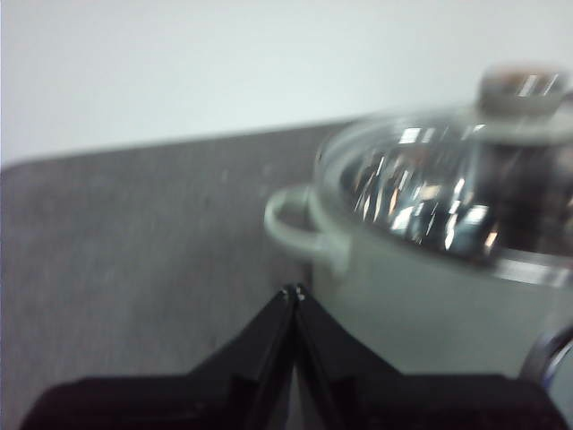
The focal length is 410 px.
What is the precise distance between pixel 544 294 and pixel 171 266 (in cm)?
33.3

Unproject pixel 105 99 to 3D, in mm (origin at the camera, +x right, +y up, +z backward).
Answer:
(-320, 197, -695)

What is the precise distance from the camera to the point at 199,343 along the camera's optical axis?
323 mm

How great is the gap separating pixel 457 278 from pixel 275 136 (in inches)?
22.44

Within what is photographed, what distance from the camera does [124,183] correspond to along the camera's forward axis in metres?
0.60

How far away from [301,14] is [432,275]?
2.084 ft

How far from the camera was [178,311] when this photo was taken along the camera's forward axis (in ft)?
1.17

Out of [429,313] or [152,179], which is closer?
[429,313]

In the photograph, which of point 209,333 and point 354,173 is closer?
point 354,173

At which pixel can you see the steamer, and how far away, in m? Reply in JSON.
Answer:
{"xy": [421, 279], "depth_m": 0.189}

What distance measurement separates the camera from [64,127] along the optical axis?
0.70 meters

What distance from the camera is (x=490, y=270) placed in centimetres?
17.2

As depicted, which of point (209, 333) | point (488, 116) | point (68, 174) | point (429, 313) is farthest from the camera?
point (68, 174)

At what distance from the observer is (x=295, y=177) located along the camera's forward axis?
1.851ft

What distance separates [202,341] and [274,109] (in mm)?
539

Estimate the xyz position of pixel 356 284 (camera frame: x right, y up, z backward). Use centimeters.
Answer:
(3.5, -3.8, -22.5)

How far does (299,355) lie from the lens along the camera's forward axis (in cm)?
10.8

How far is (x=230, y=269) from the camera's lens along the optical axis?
40.2cm
